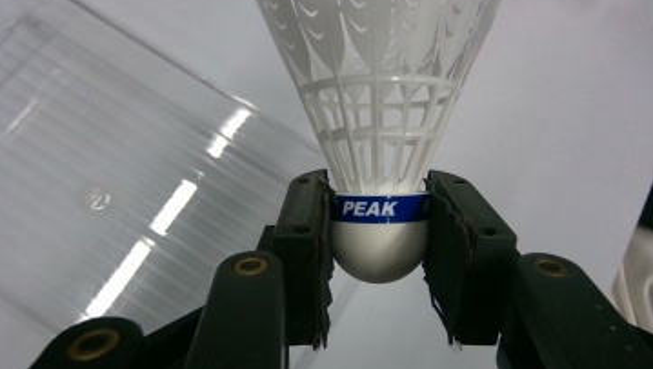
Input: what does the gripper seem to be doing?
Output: picking up or holding a shuttlecock
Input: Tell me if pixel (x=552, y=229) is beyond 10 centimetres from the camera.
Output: Yes.
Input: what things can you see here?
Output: a white shuttlecock with a blue band, a dark two-fingered gripper and a clear ribbed panel or container.
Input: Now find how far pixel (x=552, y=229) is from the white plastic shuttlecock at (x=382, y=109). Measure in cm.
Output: I get 23.7 centimetres.
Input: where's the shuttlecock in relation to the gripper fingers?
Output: it's held between the two gripper fingers.
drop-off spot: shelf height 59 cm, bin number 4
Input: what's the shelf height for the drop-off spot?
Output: 59 cm
